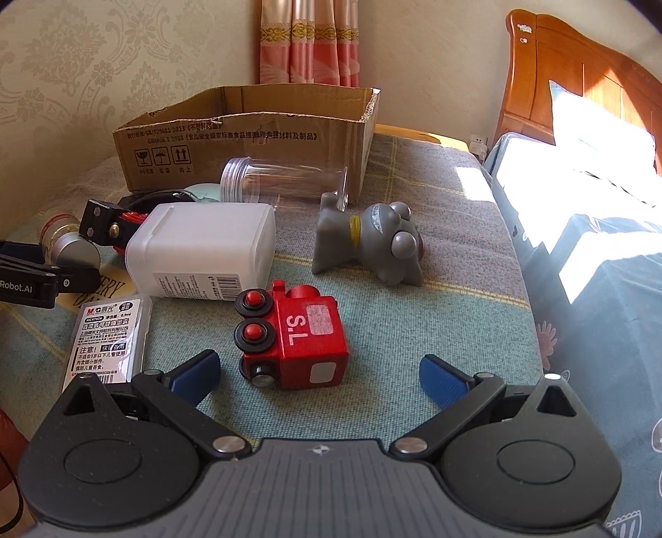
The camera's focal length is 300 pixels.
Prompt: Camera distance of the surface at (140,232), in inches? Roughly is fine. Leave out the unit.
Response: 6

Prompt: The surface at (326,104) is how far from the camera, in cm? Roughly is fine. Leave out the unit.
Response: 41

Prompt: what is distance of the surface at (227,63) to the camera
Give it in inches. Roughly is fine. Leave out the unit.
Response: 25

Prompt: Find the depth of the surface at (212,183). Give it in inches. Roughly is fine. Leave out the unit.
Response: 10

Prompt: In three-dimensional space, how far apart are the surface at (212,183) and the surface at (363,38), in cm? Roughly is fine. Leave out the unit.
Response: 131

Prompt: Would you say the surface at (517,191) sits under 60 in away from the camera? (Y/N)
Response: Y

